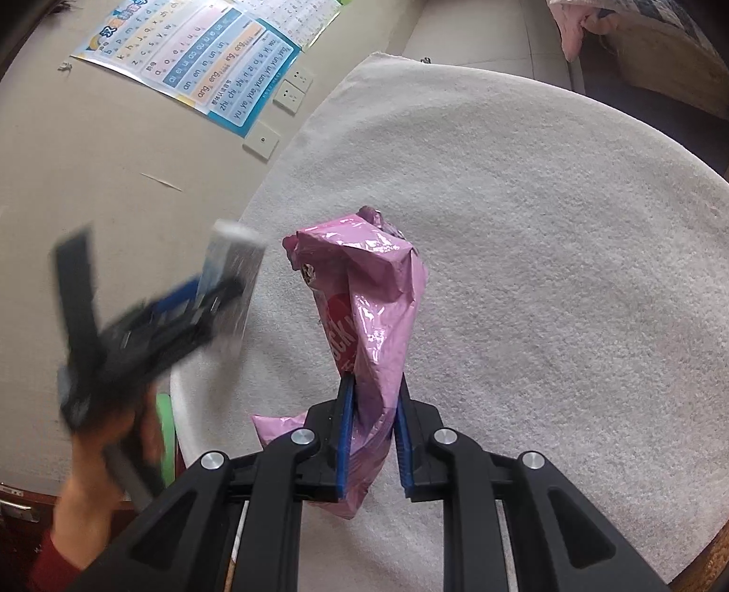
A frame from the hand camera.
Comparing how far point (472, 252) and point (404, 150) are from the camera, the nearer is point (472, 252).
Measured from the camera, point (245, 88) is 0.584 m away.
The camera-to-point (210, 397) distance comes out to 0.298 m.
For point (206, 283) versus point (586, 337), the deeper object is point (206, 283).
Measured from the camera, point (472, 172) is 0.170 m away.
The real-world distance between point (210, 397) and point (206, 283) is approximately 0.157 m.
